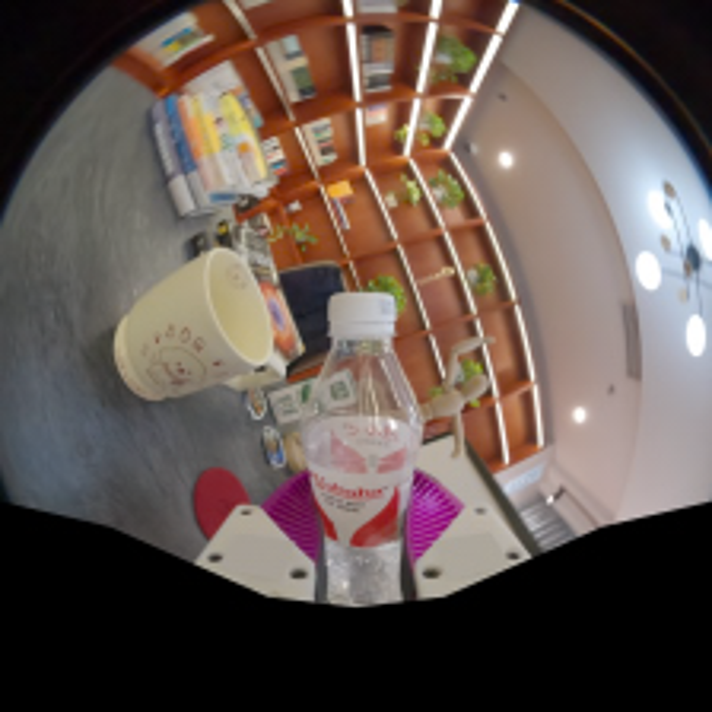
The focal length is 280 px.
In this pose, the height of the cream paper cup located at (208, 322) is 11.2 centimetres.
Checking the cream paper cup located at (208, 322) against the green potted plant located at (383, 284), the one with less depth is the cream paper cup.
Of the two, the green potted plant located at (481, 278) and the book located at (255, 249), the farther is the green potted plant.
